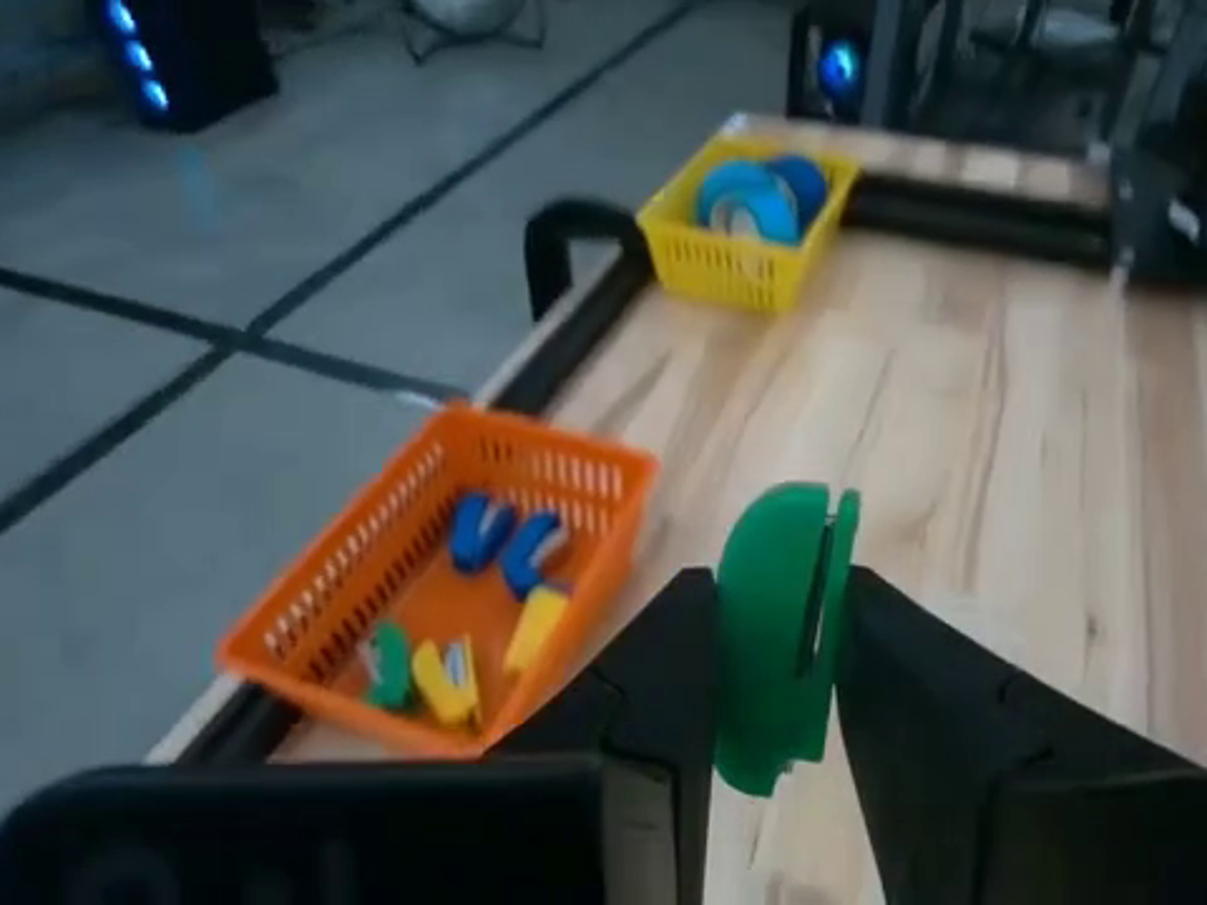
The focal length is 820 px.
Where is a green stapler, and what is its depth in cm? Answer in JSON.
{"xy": [780, 632], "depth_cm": 10.3}
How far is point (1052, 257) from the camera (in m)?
0.588
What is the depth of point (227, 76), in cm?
296.2
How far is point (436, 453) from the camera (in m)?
0.381
